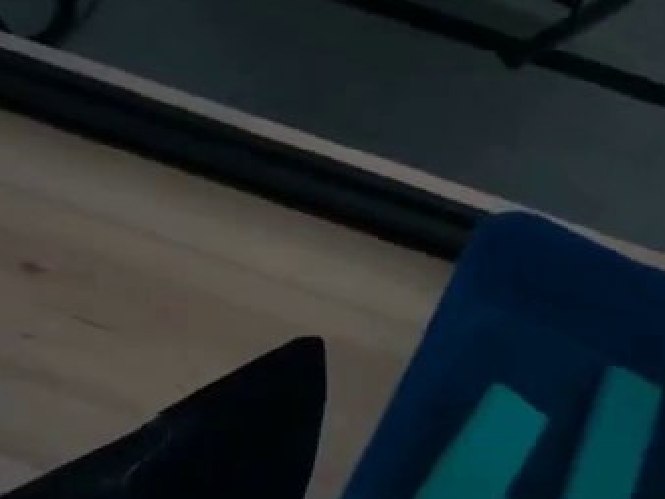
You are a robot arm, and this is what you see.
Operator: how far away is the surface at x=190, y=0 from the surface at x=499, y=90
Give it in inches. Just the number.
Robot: 29.2
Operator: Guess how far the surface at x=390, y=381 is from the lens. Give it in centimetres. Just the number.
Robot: 25.8
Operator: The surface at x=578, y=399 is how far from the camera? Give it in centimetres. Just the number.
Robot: 24.3
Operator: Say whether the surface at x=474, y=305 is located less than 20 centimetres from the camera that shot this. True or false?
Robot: false
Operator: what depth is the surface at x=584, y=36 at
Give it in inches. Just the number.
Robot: 59.3
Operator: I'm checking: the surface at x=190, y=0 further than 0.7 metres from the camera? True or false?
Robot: true
